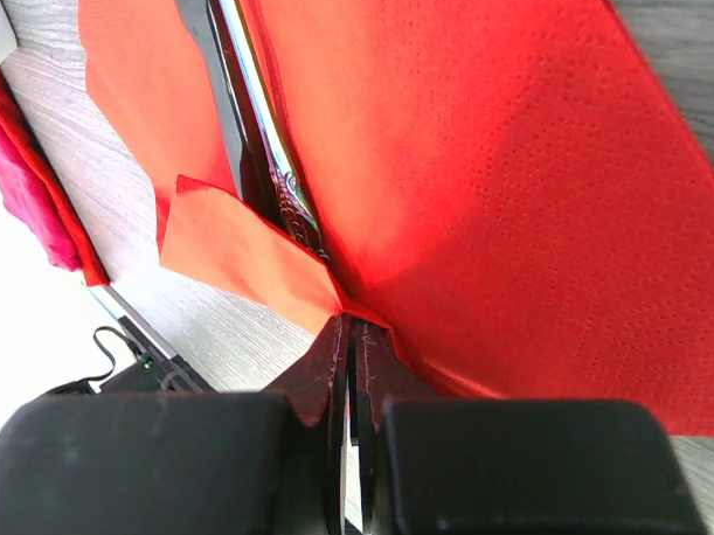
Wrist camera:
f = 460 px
In three-dimensional space, how far apart are the surface at (x=638, y=57) and the paper napkin at (x=490, y=167)?
0.030 m.
Report the depth value at the paper napkin at (x=490, y=167).
0.087 m.
Distance of the surface at (x=141, y=388) relative to the surface at (x=535, y=99)?
0.511 m.
What's the 3D distance the surface at (x=417, y=353) to the surface at (x=282, y=284)?
0.050 m.
Check which of the surface at (x=535, y=99) and the surface at (x=307, y=318) is farther from the camera.
The surface at (x=307, y=318).
